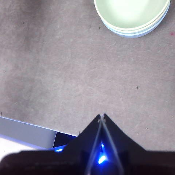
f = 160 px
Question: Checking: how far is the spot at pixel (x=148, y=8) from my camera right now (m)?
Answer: about 0.324 meters

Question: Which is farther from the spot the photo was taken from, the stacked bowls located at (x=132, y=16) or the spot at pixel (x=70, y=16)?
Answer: the spot at pixel (x=70, y=16)

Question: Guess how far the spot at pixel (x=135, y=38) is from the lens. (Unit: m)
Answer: about 0.358 meters

